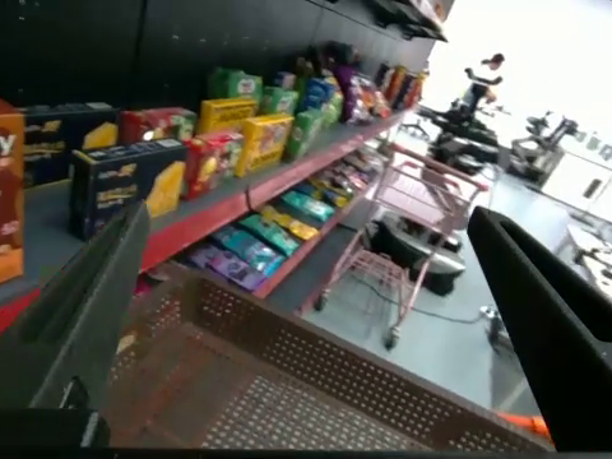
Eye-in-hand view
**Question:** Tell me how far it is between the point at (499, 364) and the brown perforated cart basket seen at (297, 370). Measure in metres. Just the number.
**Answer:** 1.967

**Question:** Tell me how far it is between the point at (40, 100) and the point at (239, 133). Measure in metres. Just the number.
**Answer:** 0.320

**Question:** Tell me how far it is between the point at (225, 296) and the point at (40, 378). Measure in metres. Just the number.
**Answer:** 0.514

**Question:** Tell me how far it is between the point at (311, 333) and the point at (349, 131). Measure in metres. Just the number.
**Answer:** 0.991

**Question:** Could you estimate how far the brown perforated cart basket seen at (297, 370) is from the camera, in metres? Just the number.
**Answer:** 0.564

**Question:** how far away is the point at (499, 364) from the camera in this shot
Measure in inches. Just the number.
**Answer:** 86.0

